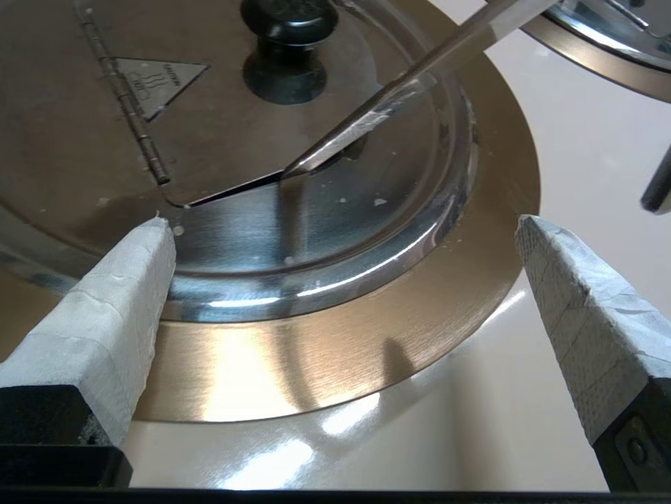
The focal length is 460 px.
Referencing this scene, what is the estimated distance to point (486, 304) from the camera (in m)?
0.171

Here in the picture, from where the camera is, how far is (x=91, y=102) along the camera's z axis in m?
0.175

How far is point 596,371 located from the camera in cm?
9.3

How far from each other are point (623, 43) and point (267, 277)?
302 mm

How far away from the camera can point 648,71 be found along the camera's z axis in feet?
1.004

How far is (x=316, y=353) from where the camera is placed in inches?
5.67

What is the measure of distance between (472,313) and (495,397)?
3.0 centimetres

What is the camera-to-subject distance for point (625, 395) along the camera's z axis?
0.278ft

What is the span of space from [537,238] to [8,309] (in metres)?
0.149

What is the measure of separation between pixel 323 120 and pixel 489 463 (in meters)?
0.146

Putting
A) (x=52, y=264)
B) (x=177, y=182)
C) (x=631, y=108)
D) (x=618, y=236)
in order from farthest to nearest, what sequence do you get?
(x=631, y=108)
(x=618, y=236)
(x=177, y=182)
(x=52, y=264)

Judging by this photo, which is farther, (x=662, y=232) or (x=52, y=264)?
(x=662, y=232)

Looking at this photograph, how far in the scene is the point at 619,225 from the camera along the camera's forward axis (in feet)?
0.721

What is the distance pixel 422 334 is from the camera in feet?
0.517

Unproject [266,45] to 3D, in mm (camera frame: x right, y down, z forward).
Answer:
(-31, -92, 201)

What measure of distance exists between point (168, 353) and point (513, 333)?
0.398 feet

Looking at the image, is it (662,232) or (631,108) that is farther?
(631,108)

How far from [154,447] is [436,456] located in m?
0.083

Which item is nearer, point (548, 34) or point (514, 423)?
point (514, 423)

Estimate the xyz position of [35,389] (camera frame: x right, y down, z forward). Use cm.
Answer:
(-4.9, 2.2, 7.0)

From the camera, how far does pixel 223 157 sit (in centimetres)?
17.6

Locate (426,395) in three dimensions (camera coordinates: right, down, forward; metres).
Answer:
(0.029, 0.046, 0.149)

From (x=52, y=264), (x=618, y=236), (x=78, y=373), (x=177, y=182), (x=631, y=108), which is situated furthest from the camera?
(x=631, y=108)
